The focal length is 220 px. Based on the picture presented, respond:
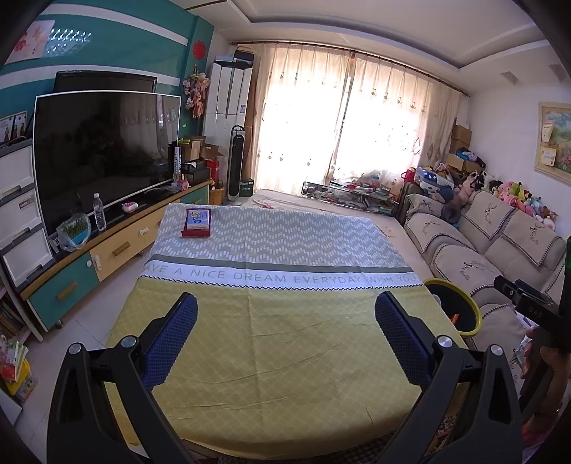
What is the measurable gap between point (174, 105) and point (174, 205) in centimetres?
176.9

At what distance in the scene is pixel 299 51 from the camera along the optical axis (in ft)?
7.443

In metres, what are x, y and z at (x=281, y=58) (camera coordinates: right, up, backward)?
(-0.027, 2.504, -2.366)

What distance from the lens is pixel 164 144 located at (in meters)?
1.782

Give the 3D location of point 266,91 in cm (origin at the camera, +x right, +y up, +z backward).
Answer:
(-23.8, 204.7, -262.3)

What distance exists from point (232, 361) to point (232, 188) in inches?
103.50

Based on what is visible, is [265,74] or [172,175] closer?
[172,175]

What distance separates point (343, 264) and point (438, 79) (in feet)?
11.394

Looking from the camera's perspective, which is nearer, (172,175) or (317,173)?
(172,175)

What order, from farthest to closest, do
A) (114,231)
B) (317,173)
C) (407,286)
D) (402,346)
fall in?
(317,173), (114,231), (407,286), (402,346)

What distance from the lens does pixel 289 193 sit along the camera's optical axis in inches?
119.53

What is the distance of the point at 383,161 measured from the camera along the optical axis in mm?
2757

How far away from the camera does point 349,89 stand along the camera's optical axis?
7.892 feet

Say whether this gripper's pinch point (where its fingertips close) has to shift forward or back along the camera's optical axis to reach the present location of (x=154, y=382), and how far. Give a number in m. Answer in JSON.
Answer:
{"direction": "back", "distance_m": 0.073}

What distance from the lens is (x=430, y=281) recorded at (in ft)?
1.789

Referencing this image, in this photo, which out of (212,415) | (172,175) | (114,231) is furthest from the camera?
(172,175)

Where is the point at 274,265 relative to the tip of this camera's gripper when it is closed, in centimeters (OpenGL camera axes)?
(-1.9, -2.3, -30.8)

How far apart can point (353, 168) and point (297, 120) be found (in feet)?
3.390

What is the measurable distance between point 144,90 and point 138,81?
0.124 meters

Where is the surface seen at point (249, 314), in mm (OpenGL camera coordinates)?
(-51, -119, -315)

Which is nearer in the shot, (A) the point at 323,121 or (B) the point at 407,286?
(B) the point at 407,286

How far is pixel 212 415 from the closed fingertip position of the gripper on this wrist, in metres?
0.189

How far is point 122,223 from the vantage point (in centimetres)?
121.5

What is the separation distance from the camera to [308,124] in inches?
108.39

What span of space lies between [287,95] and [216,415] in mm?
3253

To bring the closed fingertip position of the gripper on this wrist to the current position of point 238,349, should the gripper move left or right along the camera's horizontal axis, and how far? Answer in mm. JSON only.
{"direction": "left", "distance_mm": 61}

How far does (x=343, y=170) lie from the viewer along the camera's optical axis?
2936 millimetres
